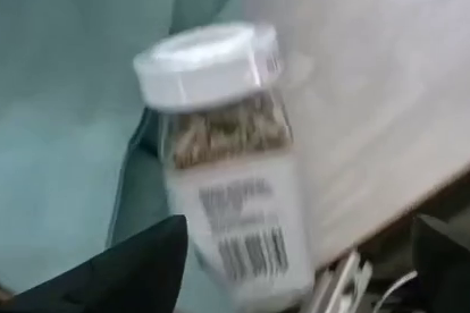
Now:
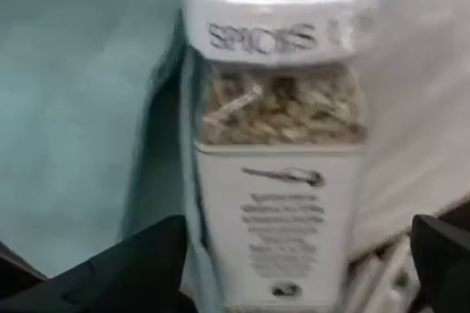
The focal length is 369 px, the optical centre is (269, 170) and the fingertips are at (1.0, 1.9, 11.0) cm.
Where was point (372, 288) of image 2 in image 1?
[328, 296]
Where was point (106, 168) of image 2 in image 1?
[91, 207]
